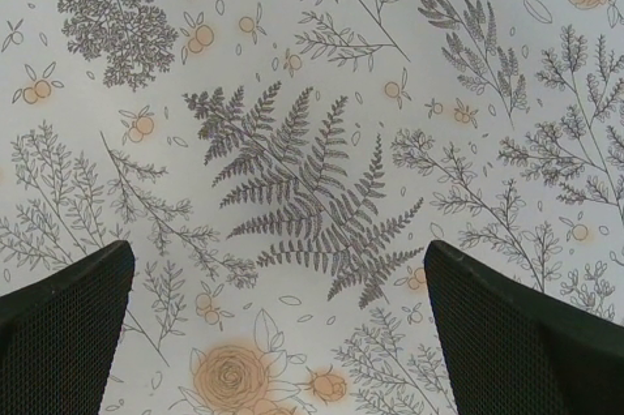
remaining gripper advance to the fabric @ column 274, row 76 (millimetres): 149
the fabric left/right from fingers (millimetres): 4 to the left
